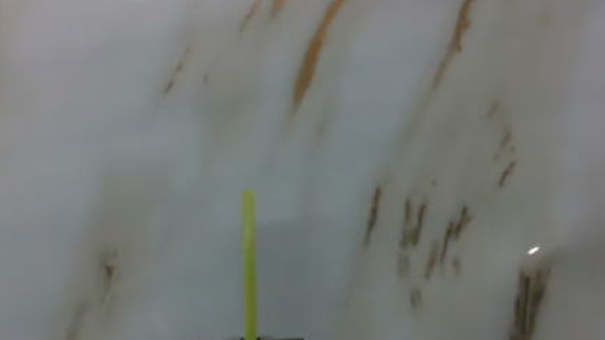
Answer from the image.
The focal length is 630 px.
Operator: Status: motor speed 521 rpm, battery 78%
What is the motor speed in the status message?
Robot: 521 rpm
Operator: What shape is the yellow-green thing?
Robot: A long, thin strip
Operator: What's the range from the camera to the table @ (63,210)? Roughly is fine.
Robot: Its depth is about 11 inches.
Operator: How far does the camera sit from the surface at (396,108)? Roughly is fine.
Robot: Looks like 12 inches.
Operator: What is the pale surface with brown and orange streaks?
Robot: A marble-look surface
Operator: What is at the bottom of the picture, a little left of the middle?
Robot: It is a thin, straight, yellow-green strip pointing up from the bottom edge.
